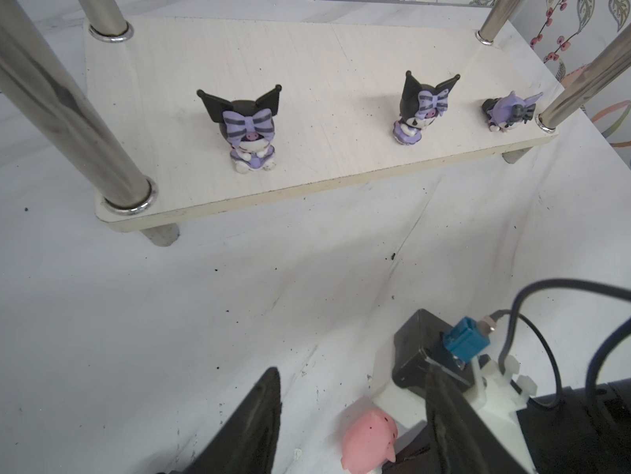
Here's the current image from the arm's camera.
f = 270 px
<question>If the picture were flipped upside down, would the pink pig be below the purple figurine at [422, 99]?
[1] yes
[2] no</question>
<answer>[2] no</answer>
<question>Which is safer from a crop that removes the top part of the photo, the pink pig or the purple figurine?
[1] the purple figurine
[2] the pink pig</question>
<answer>[2] the pink pig</answer>
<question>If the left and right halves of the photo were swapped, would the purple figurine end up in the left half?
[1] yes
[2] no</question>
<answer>[1] yes</answer>
